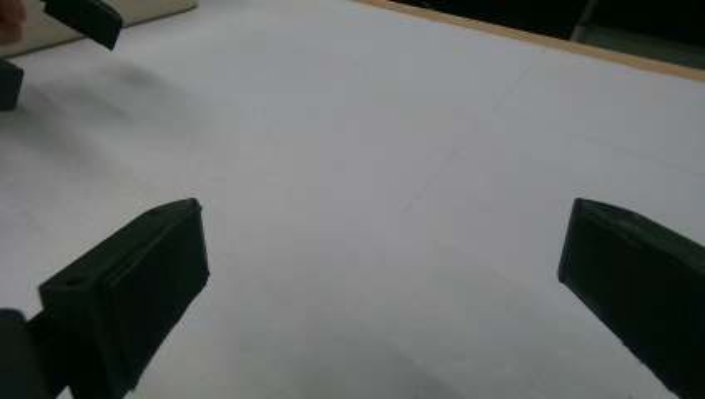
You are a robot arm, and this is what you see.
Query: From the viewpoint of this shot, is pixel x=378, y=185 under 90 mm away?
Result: No.
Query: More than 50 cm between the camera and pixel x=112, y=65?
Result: No.
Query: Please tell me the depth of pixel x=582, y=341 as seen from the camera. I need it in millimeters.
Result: 133 mm, roughly.
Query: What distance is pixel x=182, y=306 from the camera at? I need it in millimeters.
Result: Roughly 75 mm from the viewpoint.
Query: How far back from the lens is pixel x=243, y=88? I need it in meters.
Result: Roughly 0.269 m from the viewpoint.
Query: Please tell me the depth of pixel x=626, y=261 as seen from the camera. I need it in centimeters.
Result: 7.1 cm or so.
